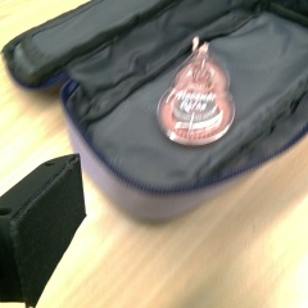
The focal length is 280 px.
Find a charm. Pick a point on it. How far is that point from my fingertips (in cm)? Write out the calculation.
Where the fingertips would meet: pixel (201, 172), depth: about 11.4 cm
Charm: pixel (198, 102), depth: about 19.6 cm
Forward = object depth - fingertip depth = 19.6 - 11.4 = 8.2 cm
Right of the fingertips: about 0.5 cm
Down from the fingertips: about -4.4 cm
Total distance = sqrt(forward^2 + right^2 + down^2) = sqrt(8.2^2 + 0.5^2 + (-4.4)^2) = 9.3 cm
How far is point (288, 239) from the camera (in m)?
0.162
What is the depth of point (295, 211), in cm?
17.0
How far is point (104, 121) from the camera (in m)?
0.203
